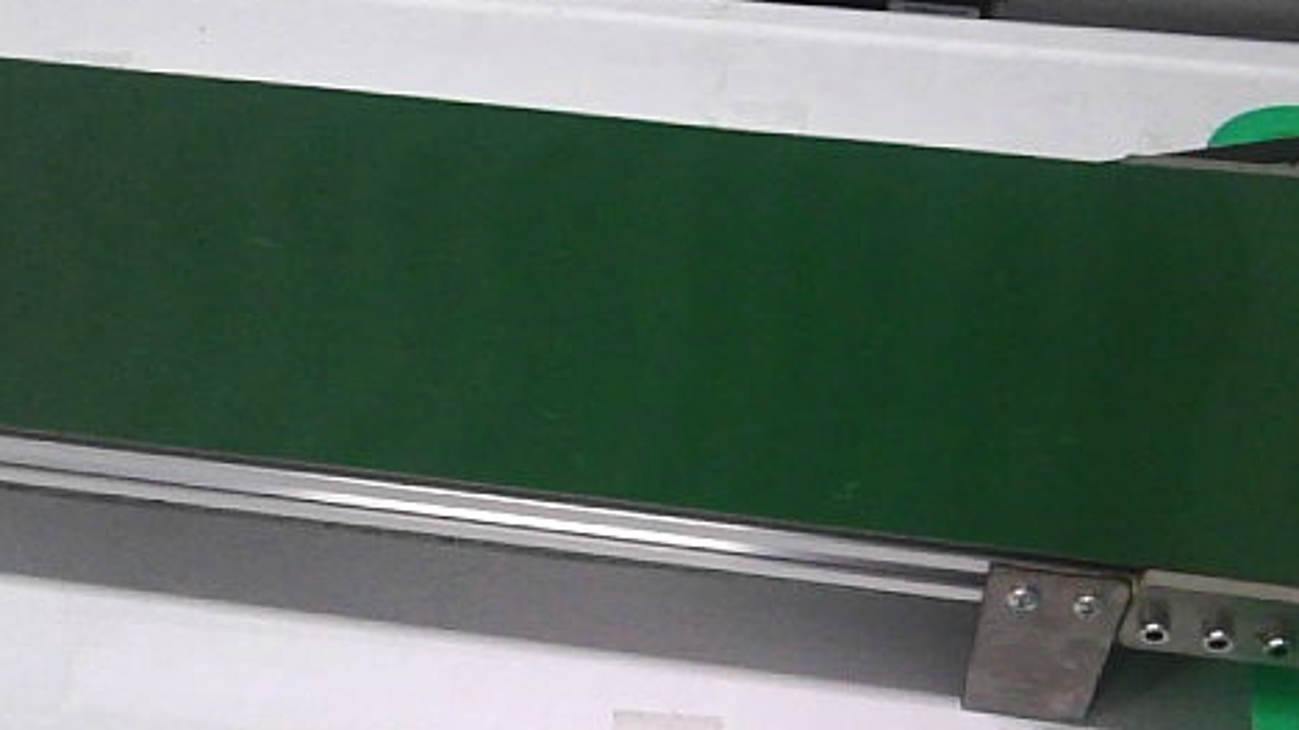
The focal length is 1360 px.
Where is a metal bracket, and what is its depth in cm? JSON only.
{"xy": [1050, 617], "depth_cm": 33.9}
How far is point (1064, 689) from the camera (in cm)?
36.3
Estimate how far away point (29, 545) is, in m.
0.414
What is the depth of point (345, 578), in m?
0.407
